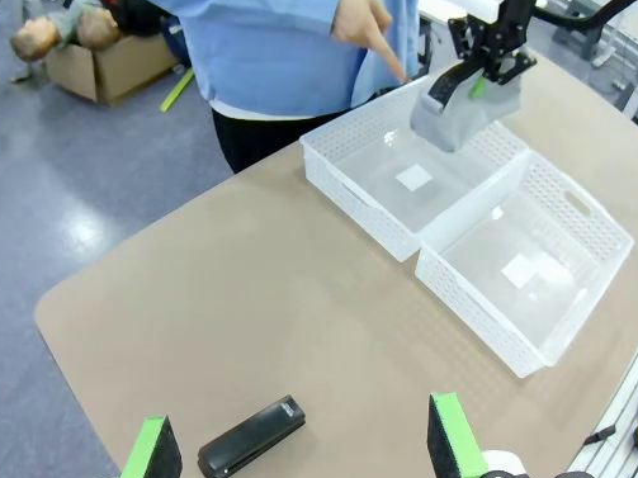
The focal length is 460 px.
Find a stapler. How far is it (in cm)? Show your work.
Location: (251, 441)
Opposite edges: (202, 470), (299, 406)
Size in the image = sqrt((299 - 202)^2 + (470 - 406)^2) = 116 px
True size ≈ 11.7 cm
Depth = focal length * true size / size in the image = 460 * 11.7 / 116 = 46.4 cm
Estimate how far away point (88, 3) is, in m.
1.837
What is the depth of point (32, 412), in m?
1.376
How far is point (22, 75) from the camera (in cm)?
243.8
